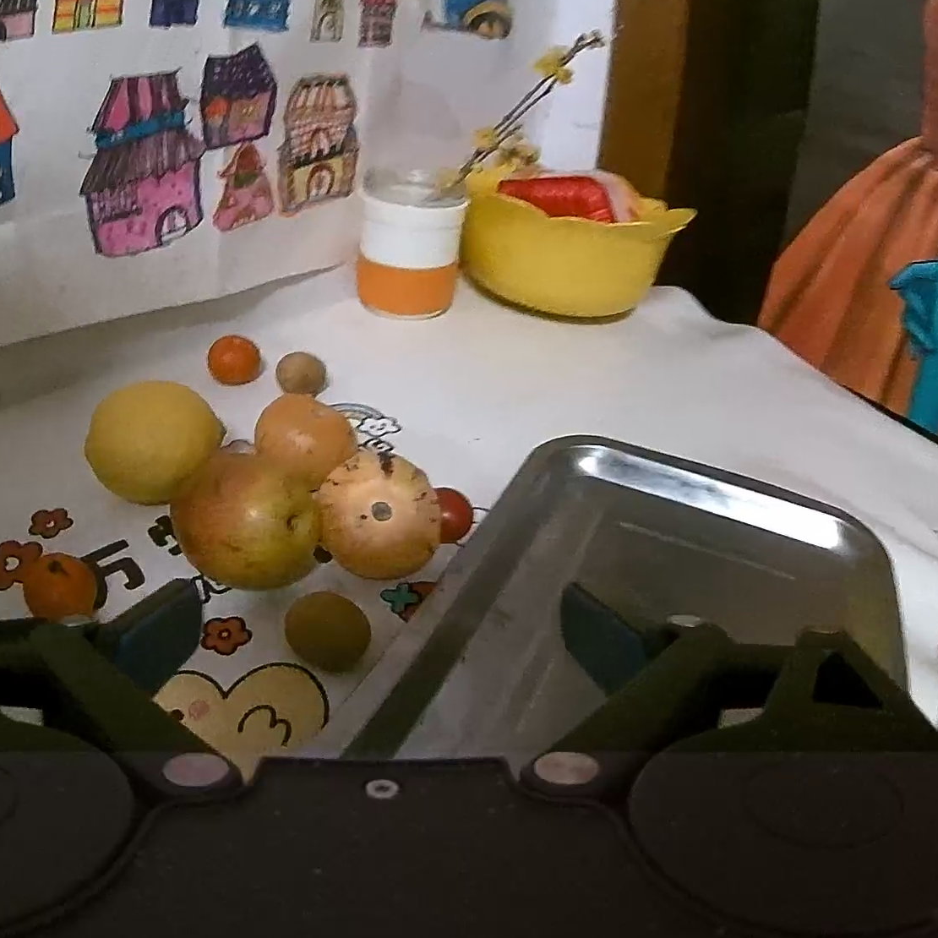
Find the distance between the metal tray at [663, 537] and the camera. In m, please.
Approximately 0.284 m

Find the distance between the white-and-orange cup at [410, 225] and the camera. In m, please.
Approximately 0.437 m

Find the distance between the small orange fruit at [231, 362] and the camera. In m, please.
Approximately 0.373 m

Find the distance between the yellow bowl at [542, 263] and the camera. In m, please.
Approximately 0.461 m

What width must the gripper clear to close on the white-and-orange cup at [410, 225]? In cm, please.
Approximately 7.4 cm

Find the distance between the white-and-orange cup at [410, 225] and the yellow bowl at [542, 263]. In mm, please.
Approximately 107 mm

